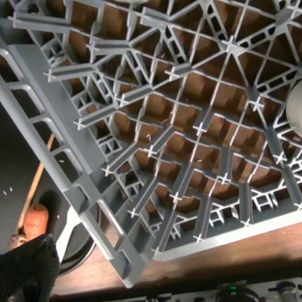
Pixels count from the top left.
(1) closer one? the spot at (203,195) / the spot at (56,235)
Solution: The spot at (203,195) is the nearer one.
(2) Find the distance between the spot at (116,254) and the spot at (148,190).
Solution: Best guess: 82 mm.
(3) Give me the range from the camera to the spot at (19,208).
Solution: I'd estimate 473 mm.
